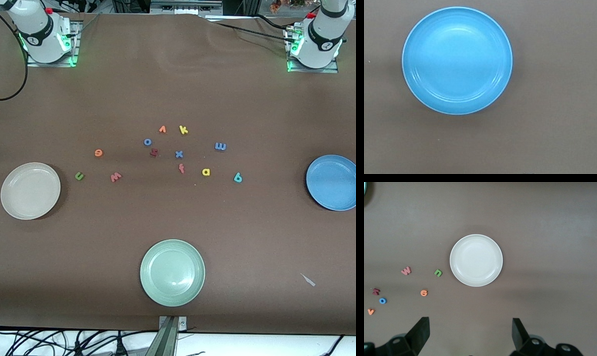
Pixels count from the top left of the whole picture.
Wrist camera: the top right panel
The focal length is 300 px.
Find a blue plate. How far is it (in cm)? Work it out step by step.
Position in the image: (457, 61)
Opposite edges: (401, 60), (512, 60)
Size in pixels = 512 - 401 = 111 px
Actual size ≈ 19.9 cm
Distance from the camera = focal length × actual size / size in pixels = 300 × 19.9 / 111 = 53.8 cm
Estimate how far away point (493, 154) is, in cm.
60.1
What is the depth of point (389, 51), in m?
0.554
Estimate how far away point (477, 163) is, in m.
0.604
